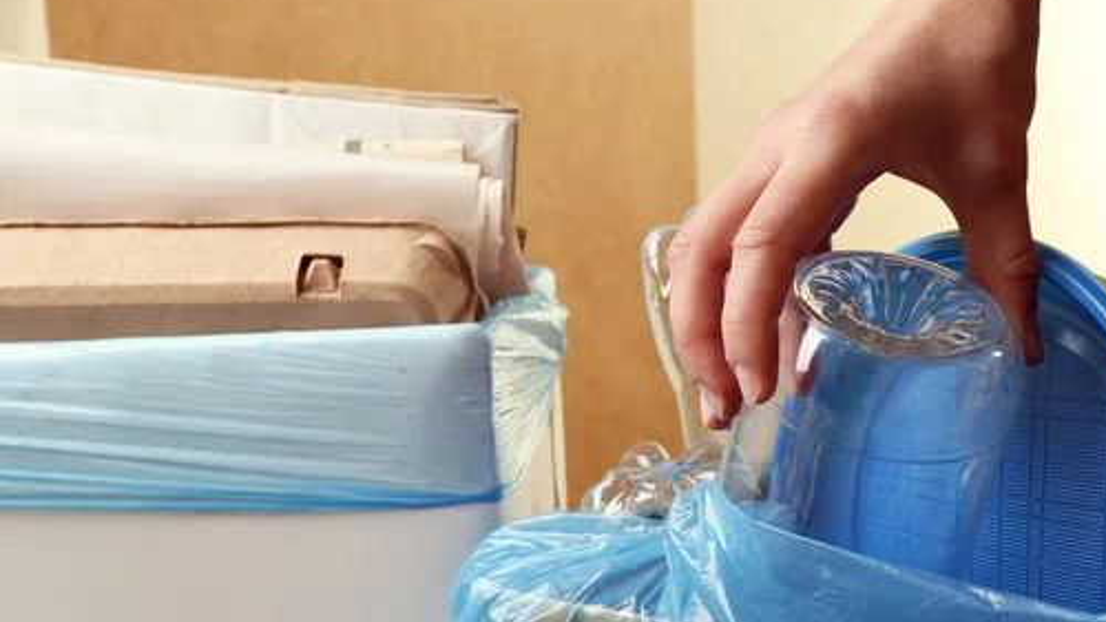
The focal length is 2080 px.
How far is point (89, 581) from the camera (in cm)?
94.4
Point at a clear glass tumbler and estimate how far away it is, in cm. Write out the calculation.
Pixel: (883, 412)
Endpoints: (850, 547), (921, 262)
Size in the image = sqrt((921 - 850)**2 + (547 - 262)**2) = 294 px
Real size ~ 10.0 cm
Depth = focal length * real size / size in the image = 2080 * 10.0 / 294 = 70.7 cm
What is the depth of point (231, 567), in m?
0.942
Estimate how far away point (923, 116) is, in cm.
71.2
